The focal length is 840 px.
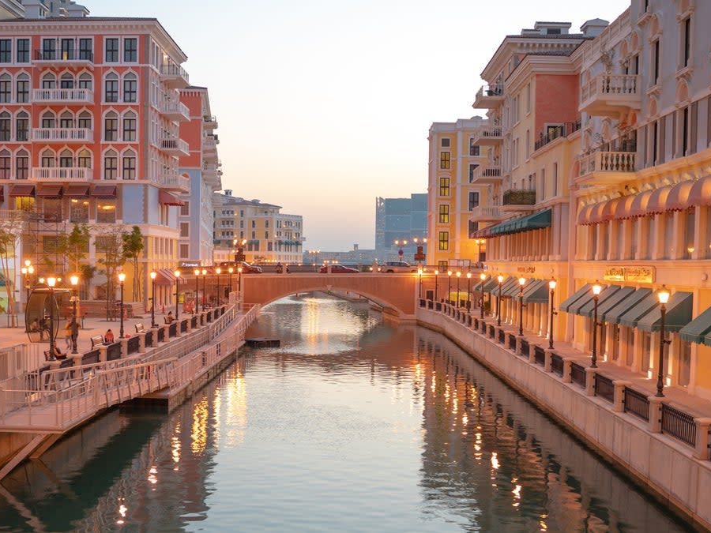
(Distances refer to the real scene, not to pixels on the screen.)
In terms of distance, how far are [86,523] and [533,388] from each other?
67.9 feet

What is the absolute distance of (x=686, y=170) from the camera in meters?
30.0

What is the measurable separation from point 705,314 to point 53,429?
18958 millimetres

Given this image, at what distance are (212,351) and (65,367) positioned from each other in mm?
19877

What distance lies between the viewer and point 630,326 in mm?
32092

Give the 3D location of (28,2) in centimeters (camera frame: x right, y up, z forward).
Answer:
(-3014, 2429, 7661)

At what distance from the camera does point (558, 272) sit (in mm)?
45981

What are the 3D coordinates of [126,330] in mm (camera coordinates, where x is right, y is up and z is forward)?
(-13127, -3662, 47781)

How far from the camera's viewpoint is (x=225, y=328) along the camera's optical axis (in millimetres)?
57643

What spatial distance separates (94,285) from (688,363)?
50.3 meters

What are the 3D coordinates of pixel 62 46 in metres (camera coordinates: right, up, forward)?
(-23.10, 17.28, 65.59)

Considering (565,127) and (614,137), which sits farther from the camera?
(565,127)

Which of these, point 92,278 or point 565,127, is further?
point 92,278

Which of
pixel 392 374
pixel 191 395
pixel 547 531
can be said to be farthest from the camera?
pixel 392 374

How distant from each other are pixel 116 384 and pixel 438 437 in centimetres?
1160

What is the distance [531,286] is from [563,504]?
28628mm

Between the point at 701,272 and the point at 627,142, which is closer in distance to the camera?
the point at 701,272

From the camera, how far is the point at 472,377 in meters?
44.7

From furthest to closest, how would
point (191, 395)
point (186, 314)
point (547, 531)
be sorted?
point (186, 314)
point (191, 395)
point (547, 531)

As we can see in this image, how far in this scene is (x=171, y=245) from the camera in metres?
76.4

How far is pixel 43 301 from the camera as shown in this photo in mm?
40182

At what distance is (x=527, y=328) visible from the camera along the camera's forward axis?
5420cm

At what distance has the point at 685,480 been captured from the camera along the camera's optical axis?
19.2 metres
